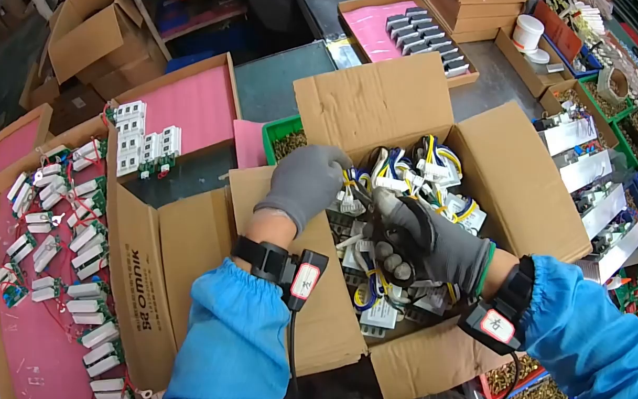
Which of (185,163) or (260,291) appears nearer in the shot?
(260,291)

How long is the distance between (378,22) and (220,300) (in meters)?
0.937

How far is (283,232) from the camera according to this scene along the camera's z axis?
31.9 centimetres

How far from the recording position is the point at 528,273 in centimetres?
26.7

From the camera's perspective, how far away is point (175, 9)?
61.00 inches

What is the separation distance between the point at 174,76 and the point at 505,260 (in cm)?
94.8

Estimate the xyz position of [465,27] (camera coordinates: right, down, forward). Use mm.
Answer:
(439, -520, 798)

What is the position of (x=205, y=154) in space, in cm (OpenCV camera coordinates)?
(-29.0, -11.1, 77.6)

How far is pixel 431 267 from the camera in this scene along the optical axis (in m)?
0.333

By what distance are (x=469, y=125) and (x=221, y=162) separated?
22.75 inches

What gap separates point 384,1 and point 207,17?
3.822 feet

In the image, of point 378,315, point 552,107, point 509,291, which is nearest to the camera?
point 509,291

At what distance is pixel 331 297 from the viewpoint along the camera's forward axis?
0.381 metres

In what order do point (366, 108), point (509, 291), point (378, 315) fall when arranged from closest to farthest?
point (509, 291)
point (378, 315)
point (366, 108)

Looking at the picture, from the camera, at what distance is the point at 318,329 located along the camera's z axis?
353mm

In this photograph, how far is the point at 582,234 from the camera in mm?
352

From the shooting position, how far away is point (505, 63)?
0.850 meters

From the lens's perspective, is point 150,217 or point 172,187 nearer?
point 150,217

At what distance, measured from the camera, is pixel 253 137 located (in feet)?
2.534

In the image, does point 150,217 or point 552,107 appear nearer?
point 150,217

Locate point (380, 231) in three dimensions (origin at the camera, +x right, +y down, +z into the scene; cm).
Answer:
(7.6, 4.0, 39.7)

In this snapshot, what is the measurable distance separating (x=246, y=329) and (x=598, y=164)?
80.5 centimetres

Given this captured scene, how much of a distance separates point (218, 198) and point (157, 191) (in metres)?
0.426
